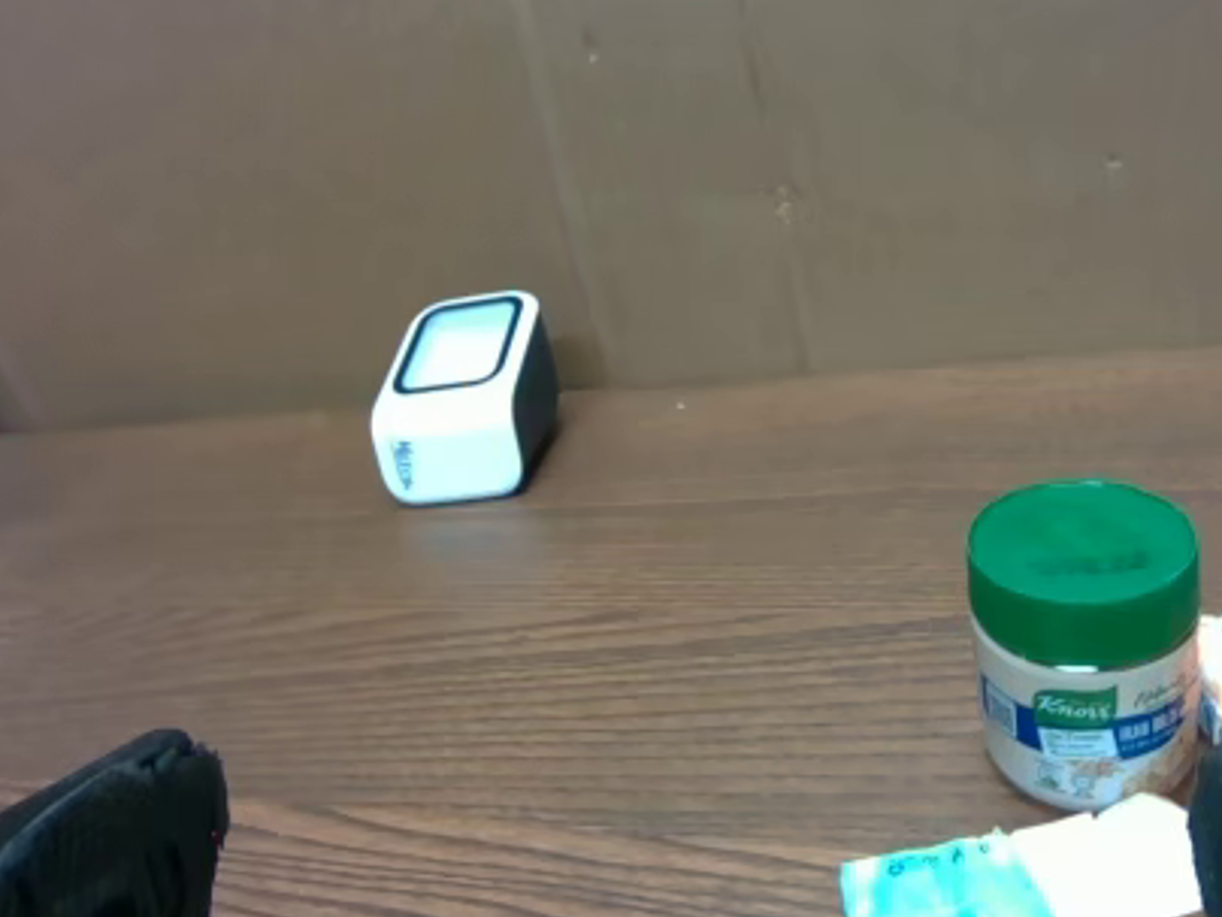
Operator: To pick up the green lid, how wide is it across, in centimeters?
Robot: 6.1 cm
Operator: What's nearer the camera in this picture, the teal packet at (948, 912) or the green lid?
Robot: the teal packet
